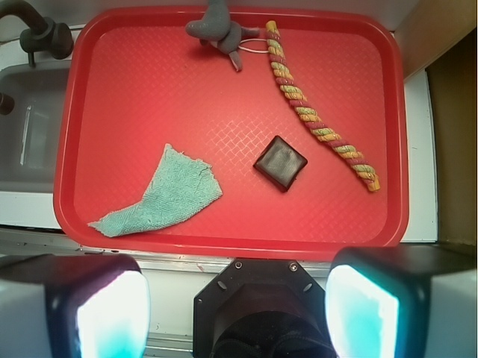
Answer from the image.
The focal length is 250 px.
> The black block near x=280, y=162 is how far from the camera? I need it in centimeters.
Looks like 29.6 cm.
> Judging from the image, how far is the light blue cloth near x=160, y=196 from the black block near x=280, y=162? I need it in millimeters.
Roughly 153 mm.
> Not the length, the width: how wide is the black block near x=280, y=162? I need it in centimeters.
Just about 4.9 cm.
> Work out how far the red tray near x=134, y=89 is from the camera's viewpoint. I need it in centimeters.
Looks like 32.8 cm.
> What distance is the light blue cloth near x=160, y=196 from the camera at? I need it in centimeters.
Around 30.8 cm.
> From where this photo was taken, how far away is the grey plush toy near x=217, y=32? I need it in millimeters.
Close to 287 mm.
